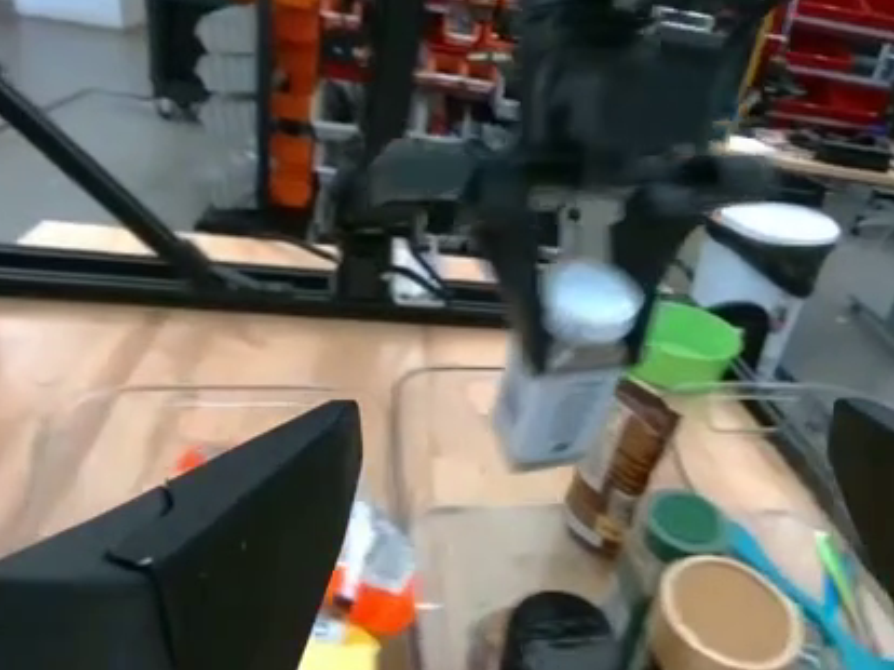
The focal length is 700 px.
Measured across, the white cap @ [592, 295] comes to 4.4 cm.
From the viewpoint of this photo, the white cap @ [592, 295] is 30.1 cm away.
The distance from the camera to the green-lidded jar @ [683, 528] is 33.5 cm.
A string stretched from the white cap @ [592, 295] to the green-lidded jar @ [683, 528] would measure 12.6 cm.
